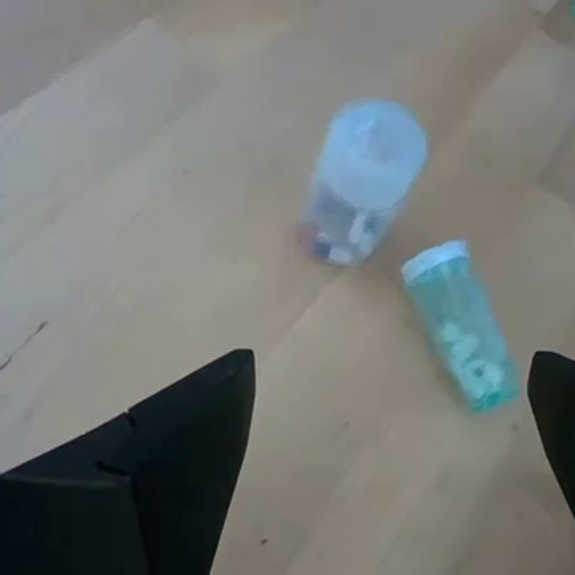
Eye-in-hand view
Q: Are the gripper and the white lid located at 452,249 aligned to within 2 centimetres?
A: no
